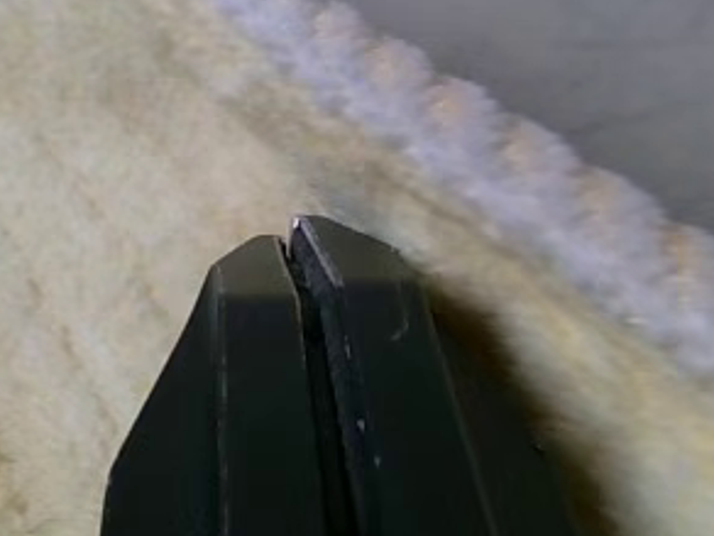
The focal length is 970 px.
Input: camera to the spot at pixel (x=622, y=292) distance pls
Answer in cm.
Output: I'd say 8.0 cm.
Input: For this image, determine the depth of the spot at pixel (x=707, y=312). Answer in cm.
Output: I'd estimate 7.8 cm.
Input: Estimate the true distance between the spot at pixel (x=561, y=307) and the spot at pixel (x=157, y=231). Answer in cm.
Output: Approximately 4.6 cm.
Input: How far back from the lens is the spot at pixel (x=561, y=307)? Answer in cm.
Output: Looks like 8.1 cm.
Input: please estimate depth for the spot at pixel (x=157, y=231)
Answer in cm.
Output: It's roughly 10.5 cm from the lens.
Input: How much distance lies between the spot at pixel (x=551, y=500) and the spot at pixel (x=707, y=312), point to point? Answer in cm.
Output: Just about 2.2 cm.
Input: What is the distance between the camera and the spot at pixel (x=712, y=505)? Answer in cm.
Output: The camera is 7.4 cm from the spot at pixel (x=712, y=505).
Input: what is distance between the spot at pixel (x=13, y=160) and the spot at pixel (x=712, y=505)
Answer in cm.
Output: Approximately 8.6 cm.
